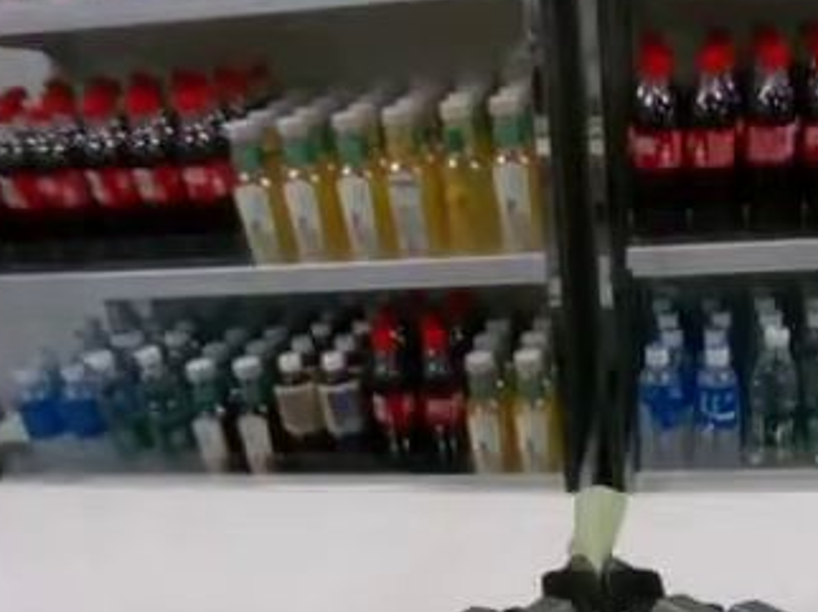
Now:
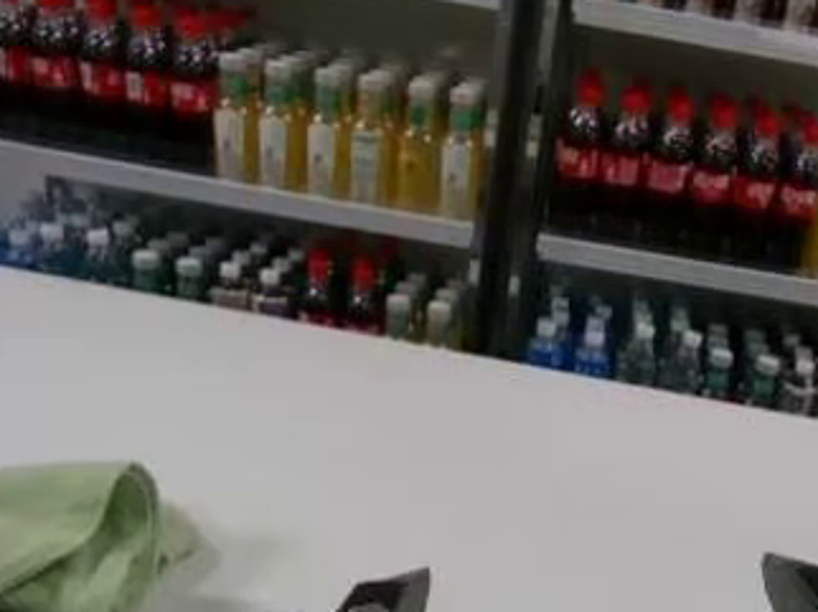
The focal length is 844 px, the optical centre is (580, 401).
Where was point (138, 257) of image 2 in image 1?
[192, 369]
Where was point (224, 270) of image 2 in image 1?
[284, 364]
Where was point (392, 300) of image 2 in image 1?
[472, 360]
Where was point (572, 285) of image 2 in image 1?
[679, 295]
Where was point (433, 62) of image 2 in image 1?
[472, 72]
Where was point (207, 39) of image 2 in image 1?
[213, 111]
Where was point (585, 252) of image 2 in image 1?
[687, 258]
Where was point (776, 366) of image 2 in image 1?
out of view
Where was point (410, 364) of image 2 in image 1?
[451, 533]
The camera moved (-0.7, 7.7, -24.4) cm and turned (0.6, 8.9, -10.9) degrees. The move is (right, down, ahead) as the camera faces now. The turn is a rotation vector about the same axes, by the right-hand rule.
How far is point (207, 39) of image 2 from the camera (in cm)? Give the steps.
Match in image 1: (213, 111)
Lens distortion: small
Corrected for the turn = (213, 111) rotated by (-0.6, -8.9, 10.9) degrees = (115, 16)
Parallax in x = 115 - 207 = -92 px
Pixels from centre = 115 - 580 = -465 px
Depth = (focal length * move right - pixels from centre * move ahead) / parallax = (844 * (-0.7) - (-465) * (-24.4)) / (-92) = (-590.8 - 11346) / (-92) = -11936.8 / (-92) = 129.7 cm
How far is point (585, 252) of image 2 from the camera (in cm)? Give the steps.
Match in image 1: (687, 258)
Lens distortion: small
Corrected for the turn = (687, 258) rotated by (-0.6, -8.9, 10.9) degrees = (580, 279)
Parallax in y = 279 - 252 = 27 px
Pixels from centre = 279 - 401 = -122 px
Depth = (focal length * move down - pixels from centre * move ahead) / parallax = (844 * 7.7 - (-122) * (-24.4)) / 27 = (6498.8 - 2976.8) / 27 = 3522 / 27 = 130.4 cm
